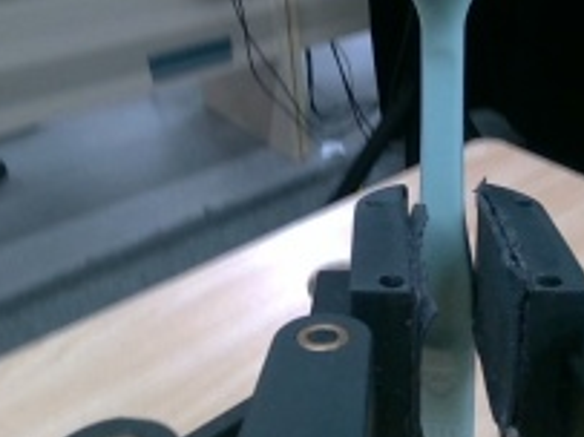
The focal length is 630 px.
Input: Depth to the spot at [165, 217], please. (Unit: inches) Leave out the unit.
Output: 64.5
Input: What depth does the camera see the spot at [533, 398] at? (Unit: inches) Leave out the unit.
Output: 3.0
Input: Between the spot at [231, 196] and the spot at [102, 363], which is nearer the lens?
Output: spot at [102, 363]
